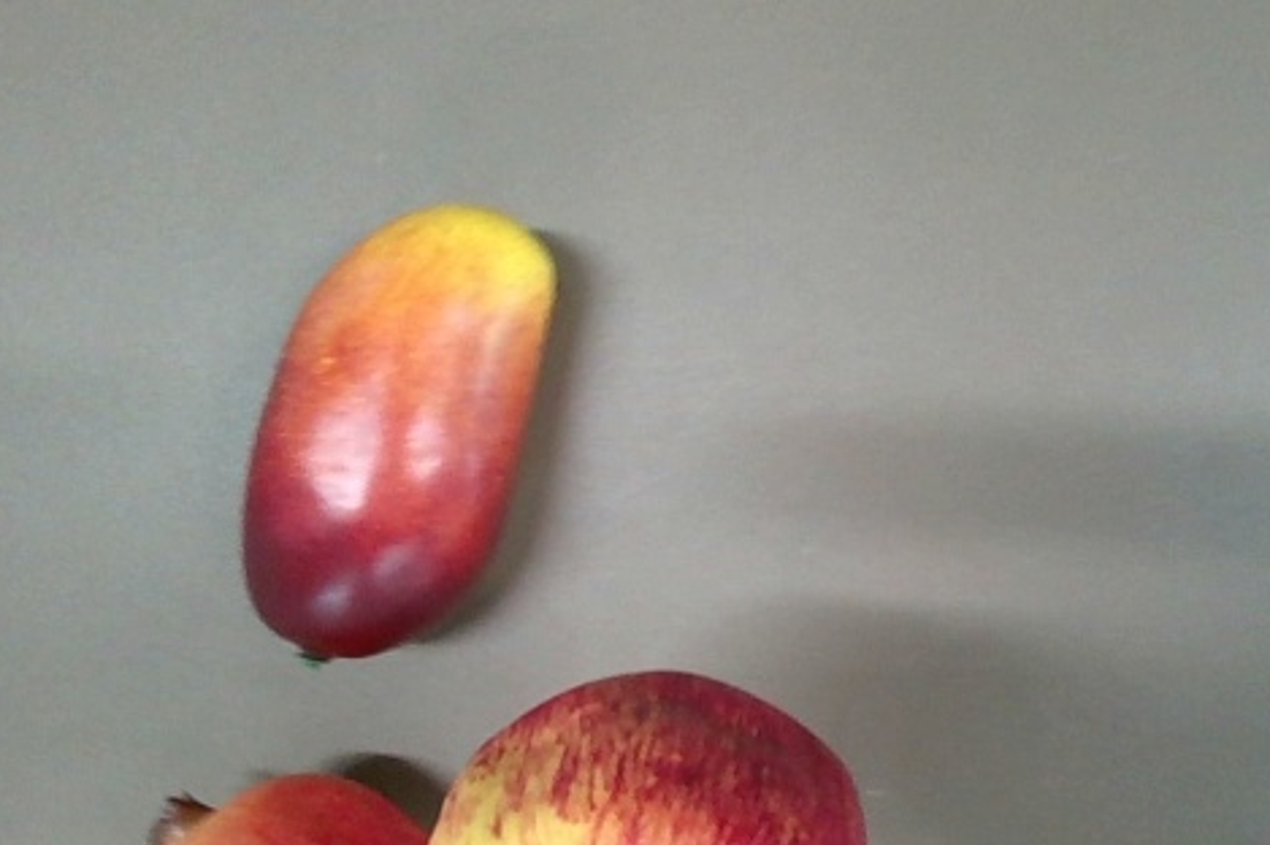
Q: If the image were rotated a full 360 degrees, which side would the mango-like fruit at <391, 434> be on, left or right?
A: Left
Q: Would shoving the mango-like fruit at <391, 434> rightward bring it closer to the middle of the picture?
A: Yes
